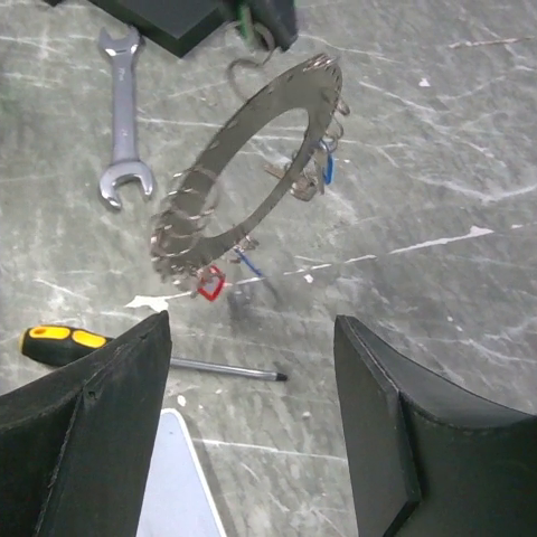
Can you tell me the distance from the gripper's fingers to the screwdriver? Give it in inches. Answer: 10.0
